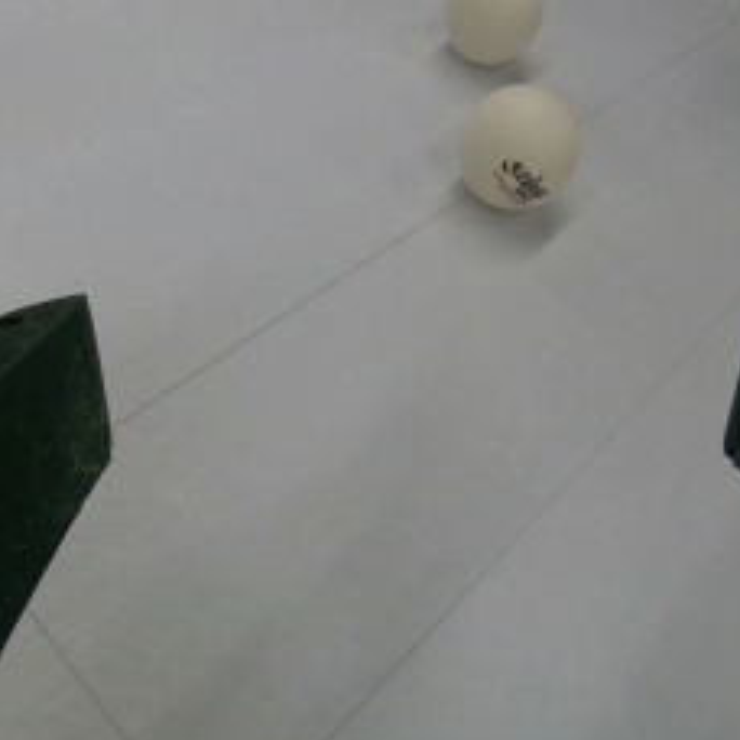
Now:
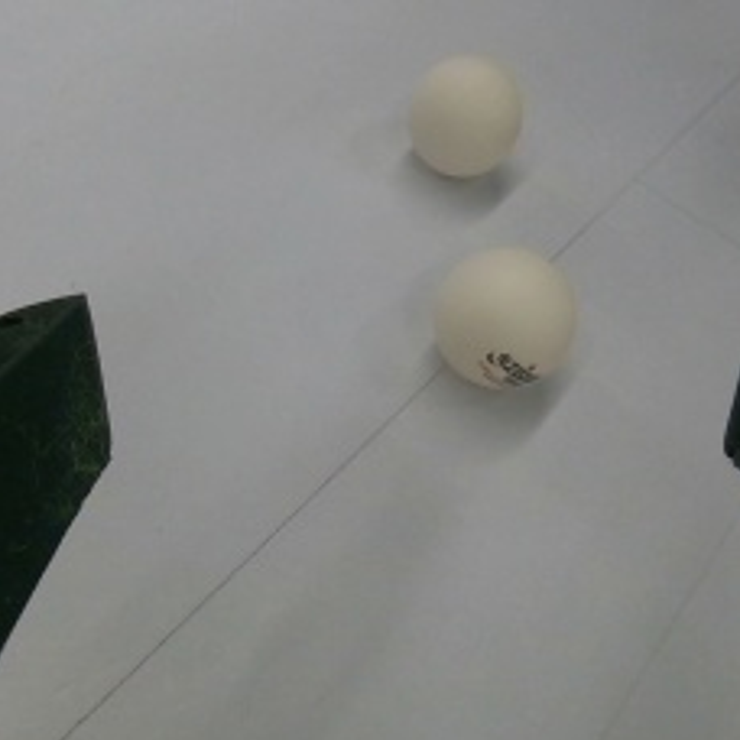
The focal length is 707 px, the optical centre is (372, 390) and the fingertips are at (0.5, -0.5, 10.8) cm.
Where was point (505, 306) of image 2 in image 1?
[519, 127]
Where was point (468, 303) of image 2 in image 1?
[487, 124]
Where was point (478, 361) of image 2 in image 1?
[494, 172]
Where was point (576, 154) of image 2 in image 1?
[589, 61]
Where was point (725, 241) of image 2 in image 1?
[717, 136]
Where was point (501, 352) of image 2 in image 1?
[514, 160]
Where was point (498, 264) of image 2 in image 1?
[513, 96]
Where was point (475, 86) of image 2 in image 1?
out of view
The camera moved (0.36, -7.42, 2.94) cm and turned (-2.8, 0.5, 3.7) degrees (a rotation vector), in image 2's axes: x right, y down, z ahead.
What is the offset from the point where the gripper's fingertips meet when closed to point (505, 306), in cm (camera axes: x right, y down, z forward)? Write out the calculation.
In image 1: (519, 127)
Lens distortion: small
Without the rotation = (519, 127) rotated by (2.8, -0.5, -3.7) degrees = (497, 78)
Parallax in y = 78 − 306 = -228 px
Pixels from centre = 78 − 390 = -312 px
Depth = (focal length × move down − pixels from centre × move ahead) / parallax = (707 × (-7.42) − (-312) × 2.94) / (-228) = (-5245.94 − (-917.28)) / (-228) = -4328.66 / (-228) = 19.0 cm
Right of the camera = (x − centre x) × depth / focal length = (505 − 372) × 19.0 / 707 = 3.6 cm
Down from the camera = (y − centre y) × depth / focal length = (306 − 390) × 19.0 / 707 = -2.3 cm
Offset = (right, down, depth) − fingertips = (3.6, -2.3, 19.0) − (0.5, -0.5, 10.8) = (3.1, -1.8, 8.2) cm
If I closed now, would that point be between the fingertips? no
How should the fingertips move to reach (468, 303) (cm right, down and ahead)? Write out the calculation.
In image 1: (487, 124)
Lens distortion: small
Without the rotation = (487, 124) rotated by (2.8, -0.5, -3.7) degrees = (464, 77)
Parallax in y = 77 − 303 = -226 px
Pixels from centre = 77 − 390 = -313 px
Depth = (focal length × move down − pixels from centre × move ahead) / parallax = (707 × (-7.42) − (-313) × 2.94) / (-226) = (-5245.94 − (-920.22)) / (-226) = -4325.72 / (-226) = 19.1 cm
Right of the camera = (x − centre x) × depth / focal length = (468 − 372) × 19.1 / 707 = 2.6 cm
Down from the camera = (y − centre y) × depth / focal length = (303 − 390) × 19.1 / 707 = -2.4 cm
Offset = (right, down, depth) − fingertips = (2.6, -2.4, 19.1) − (0.5, -0.5, 10.8) = (2.1, -1.9, 8.3) cm
If I closed now, would that point be between the fingertips? no
